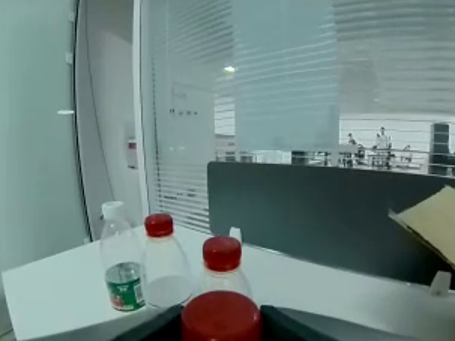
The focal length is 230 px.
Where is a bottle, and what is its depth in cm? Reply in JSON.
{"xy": [165, 271], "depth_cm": 24.0}
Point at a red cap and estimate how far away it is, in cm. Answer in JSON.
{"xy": [219, 322], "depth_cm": 9.4}
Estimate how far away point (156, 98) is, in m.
0.87
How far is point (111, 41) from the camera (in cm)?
180.1
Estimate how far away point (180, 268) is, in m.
0.25
